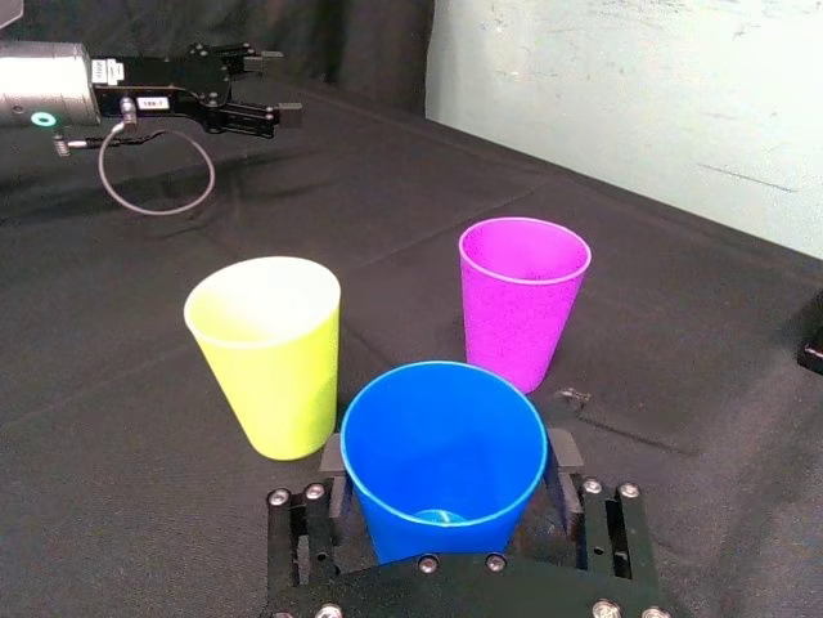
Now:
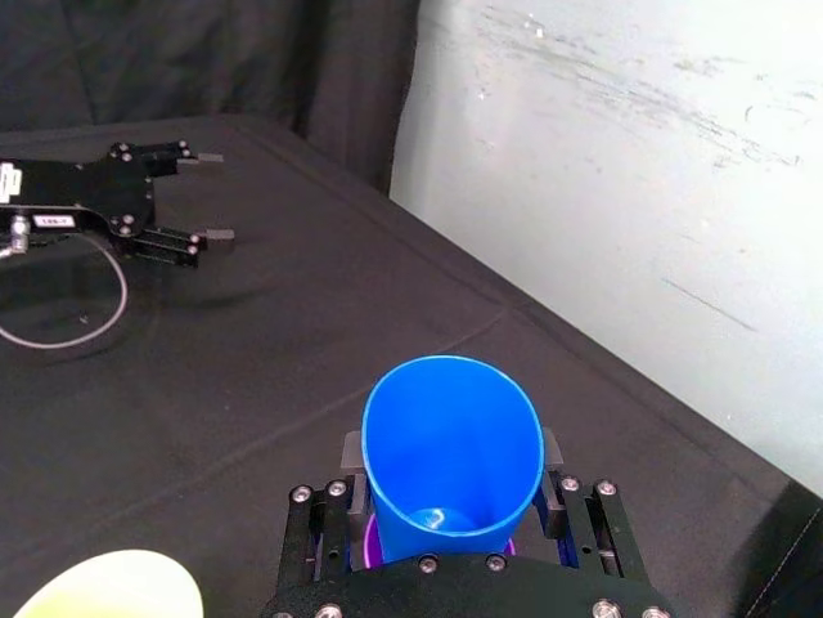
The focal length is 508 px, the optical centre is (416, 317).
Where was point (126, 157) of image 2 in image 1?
[203, 53]
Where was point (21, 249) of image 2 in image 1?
[131, 120]
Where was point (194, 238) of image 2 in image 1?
[269, 109]
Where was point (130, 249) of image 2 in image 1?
[217, 122]
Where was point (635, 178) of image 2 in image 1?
[657, 69]
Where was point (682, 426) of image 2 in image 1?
[728, 241]
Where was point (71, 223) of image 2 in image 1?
[166, 105]
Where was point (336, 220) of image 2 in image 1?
[379, 135]
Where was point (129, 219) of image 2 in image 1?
[214, 94]
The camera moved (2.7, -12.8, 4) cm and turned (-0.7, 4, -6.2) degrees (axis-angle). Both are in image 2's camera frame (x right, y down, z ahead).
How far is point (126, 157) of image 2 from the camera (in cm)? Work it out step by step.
Match in image 1: (203, 53)
Lens distortion: small
Corrected for the turn = (203, 53) rotated by (0.7, -4, 6.2) degrees = (190, 12)
Disparity in y = 12 − 157 = -145 px
Pixels from centre = 12 − 317 = -305 px
Depth = (focal length × move down − pixels from centre × move ahead) / disparity = (508 × (-12.8) − (-305) × 4) / (-145) = (-6502.4 − (-1220)) / (-145) = -5282.4 / (-145) = 36.4 cm
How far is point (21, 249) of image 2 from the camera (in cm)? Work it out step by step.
Match in image 1: (131, 120)
Lens distortion: small
Corrected for the turn = (131, 120) rotated by (0.7, -4, 6.2) degrees = (106, 71)
Disparity in y = 71 − 249 = -178 px
Pixels from centre = 71 − 317 = -246 px
Depth = (focal length × move down − pixels from centre × move ahead) / disparity = (508 × (-12.8) − (-246) × 4) / (-178) = (-6502.4 − (-984)) / (-178) = -5518.4 / (-178) = 31.0 cm
